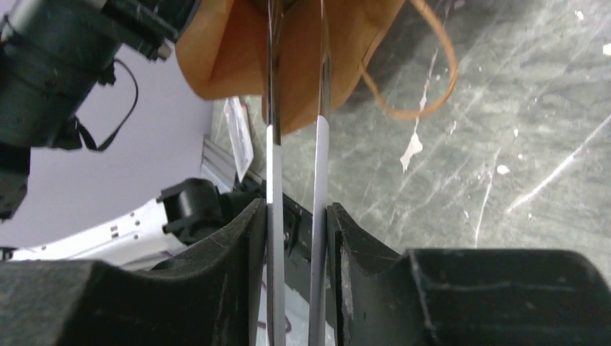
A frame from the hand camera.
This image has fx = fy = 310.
(1) Do you know how far the fingertips are from the bag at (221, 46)?
a: 0.211 meters
b: 0.092 meters
c: 0.139 meters
Solution: a
